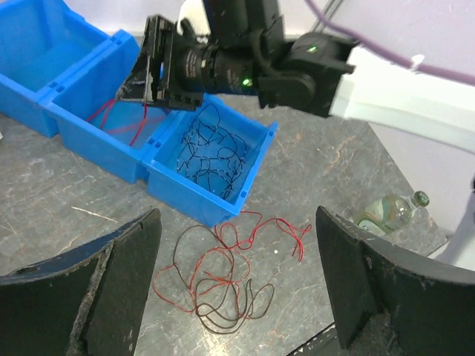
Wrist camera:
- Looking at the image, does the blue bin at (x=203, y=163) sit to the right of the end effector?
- no
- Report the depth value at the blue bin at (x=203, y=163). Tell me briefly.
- About 550 millimetres.
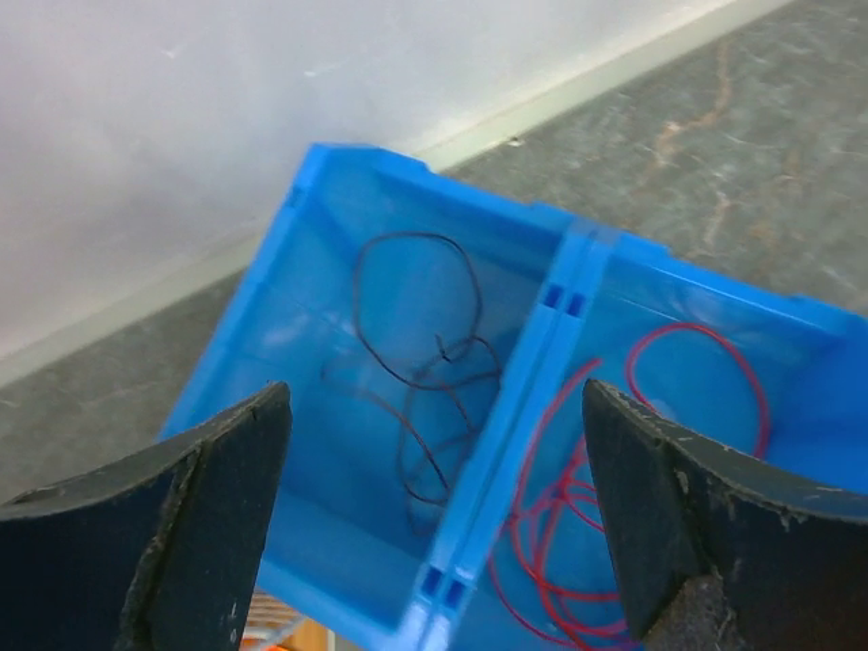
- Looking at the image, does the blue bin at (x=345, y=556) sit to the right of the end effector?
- no
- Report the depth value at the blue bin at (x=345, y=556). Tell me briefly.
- About 281 millimetres.
